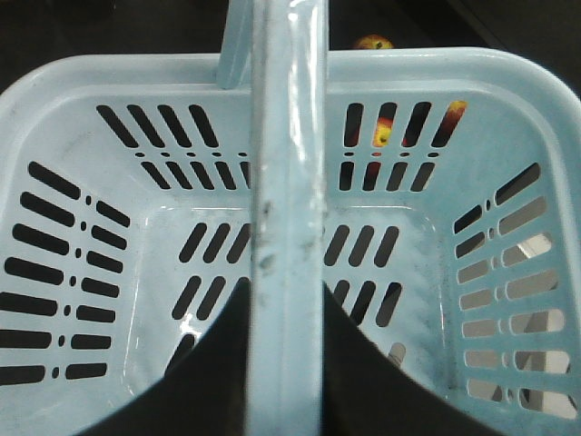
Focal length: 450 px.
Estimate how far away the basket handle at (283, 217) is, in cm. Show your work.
Actual size ~ 1.3 cm
Edge pixels: (252, 217), (322, 218)
Size in the image = sqrt((322 - 252)**2 + (218 - 217)**2) = 70 px
Distance from the camera = focal length * actual size / size in the image = 450 * 1.3 / 70 = 8.4 cm
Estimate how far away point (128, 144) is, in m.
0.28
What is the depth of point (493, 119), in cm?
21.9
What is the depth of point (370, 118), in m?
0.23
